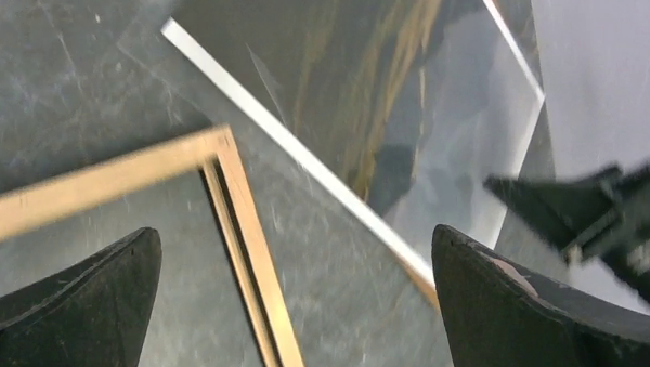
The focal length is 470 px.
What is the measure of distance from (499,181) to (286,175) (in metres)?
0.185

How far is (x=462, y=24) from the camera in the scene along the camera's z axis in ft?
1.537

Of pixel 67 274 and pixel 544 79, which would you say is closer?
pixel 67 274

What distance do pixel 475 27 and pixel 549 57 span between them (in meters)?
0.189

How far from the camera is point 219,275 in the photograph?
296 mm

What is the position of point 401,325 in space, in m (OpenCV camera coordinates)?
(0.067, 0.125, 0.418)

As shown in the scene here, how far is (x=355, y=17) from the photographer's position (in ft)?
1.215

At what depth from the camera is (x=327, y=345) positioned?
360 mm

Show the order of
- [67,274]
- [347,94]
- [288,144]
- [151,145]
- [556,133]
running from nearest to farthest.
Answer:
[67,274]
[151,145]
[288,144]
[347,94]
[556,133]

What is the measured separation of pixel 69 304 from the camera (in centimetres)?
8.7

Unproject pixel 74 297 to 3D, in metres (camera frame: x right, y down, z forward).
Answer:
(-0.050, 0.022, 0.089)

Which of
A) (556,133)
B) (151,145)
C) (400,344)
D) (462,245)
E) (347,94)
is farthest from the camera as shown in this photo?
(556,133)

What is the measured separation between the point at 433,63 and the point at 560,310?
0.383 metres

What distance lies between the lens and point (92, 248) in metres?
0.245

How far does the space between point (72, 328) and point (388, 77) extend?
34.5 cm

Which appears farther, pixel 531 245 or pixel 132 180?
pixel 531 245

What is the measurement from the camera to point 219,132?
0.897ft

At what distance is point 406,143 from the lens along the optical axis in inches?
16.27

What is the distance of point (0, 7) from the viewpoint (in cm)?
21.5

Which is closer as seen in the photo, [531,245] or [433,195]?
[433,195]

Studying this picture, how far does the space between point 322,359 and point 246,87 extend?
21.0 cm

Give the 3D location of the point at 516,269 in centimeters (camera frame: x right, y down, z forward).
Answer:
(4.3, 1.9, 10.8)

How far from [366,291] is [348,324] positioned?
0.101 feet
